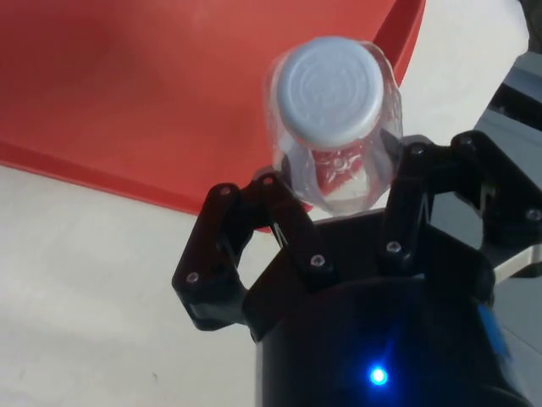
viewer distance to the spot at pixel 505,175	15.9cm
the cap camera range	15.2cm
